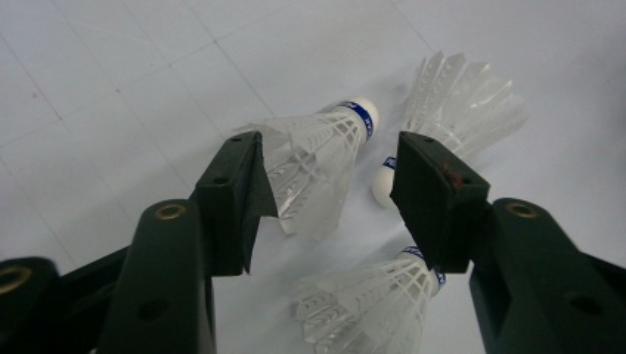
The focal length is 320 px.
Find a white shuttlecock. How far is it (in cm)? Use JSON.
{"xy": [362, 307], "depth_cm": 11.9}
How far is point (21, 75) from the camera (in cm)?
16.0
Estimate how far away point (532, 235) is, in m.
0.067
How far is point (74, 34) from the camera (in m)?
0.171
